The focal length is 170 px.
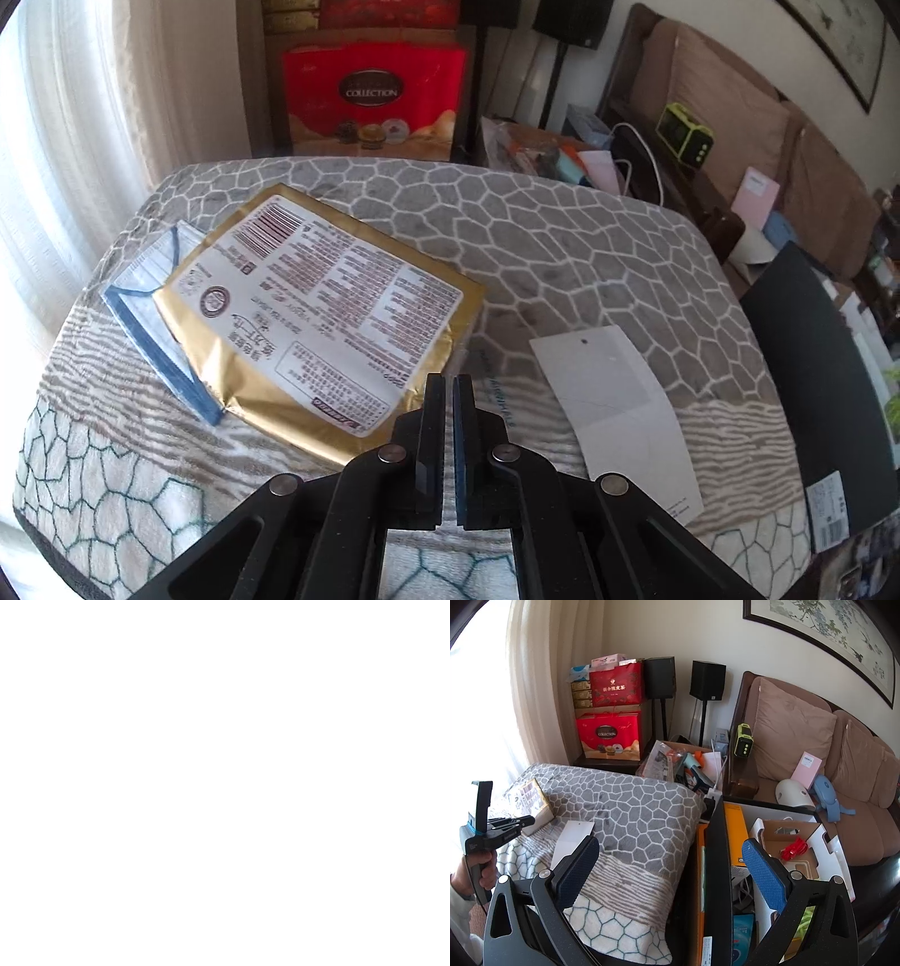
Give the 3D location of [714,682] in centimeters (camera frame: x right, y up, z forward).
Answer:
(24.0, 56.3, 79.7)

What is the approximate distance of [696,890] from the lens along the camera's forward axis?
0.976ft

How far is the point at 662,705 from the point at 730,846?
34.78 inches

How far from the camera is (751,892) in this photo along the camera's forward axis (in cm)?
25.0

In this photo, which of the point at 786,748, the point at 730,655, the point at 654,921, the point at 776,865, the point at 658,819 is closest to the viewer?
the point at 776,865

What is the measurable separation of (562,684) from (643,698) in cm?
44.8

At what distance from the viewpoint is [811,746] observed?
2.252 ft

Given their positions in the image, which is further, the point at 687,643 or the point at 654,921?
the point at 687,643

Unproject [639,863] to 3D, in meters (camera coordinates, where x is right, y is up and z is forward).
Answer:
(-0.054, -0.133, 0.280)

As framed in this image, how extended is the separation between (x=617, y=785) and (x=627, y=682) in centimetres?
55.6

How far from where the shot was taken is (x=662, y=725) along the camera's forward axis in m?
1.053

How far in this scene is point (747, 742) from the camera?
1.850 ft

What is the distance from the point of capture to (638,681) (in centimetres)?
70.1

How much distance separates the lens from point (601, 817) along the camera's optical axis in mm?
354

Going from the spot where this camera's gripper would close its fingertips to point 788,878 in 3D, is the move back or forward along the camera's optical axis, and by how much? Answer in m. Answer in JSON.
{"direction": "back", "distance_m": 0.068}

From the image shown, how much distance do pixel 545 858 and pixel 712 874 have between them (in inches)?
12.68

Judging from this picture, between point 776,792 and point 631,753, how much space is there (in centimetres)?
72.4

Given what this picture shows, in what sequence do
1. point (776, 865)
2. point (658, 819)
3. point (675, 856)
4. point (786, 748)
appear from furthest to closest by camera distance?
point (786, 748) > point (658, 819) > point (675, 856) > point (776, 865)

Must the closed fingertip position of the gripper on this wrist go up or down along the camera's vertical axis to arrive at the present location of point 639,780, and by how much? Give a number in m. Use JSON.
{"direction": "up", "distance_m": 0.053}

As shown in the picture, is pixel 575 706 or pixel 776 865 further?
pixel 575 706

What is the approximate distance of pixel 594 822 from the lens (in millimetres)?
342

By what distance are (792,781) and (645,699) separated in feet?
2.767

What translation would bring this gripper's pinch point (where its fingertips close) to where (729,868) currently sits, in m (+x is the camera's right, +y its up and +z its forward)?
(0.078, -0.073, 0.075)

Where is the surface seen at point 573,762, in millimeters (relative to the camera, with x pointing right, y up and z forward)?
(-545, 138, 861)

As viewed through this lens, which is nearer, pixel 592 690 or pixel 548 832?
pixel 548 832

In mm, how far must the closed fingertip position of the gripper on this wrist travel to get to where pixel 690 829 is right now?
251

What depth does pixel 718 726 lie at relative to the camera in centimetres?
112.0
